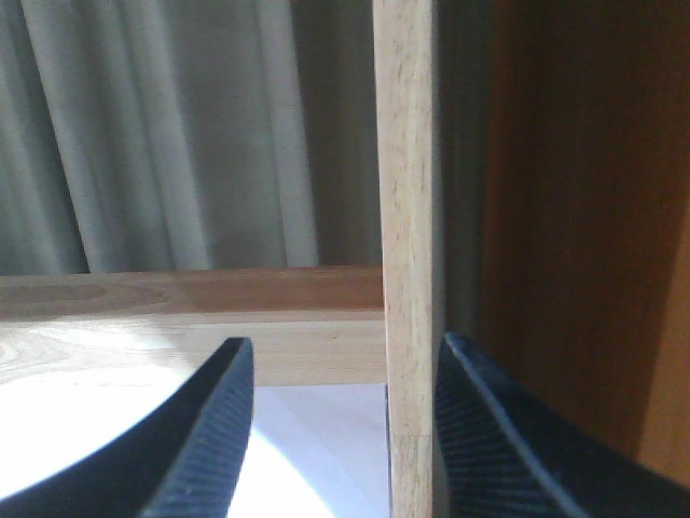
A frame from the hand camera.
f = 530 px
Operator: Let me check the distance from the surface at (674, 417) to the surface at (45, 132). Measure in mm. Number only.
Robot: 647
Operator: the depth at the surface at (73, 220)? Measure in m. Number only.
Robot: 0.652
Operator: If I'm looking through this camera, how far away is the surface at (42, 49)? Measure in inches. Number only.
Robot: 22.2
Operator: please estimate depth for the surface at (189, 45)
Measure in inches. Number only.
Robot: 22.7
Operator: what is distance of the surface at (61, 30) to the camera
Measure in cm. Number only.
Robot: 56.2
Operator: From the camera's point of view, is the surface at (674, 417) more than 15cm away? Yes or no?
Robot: yes
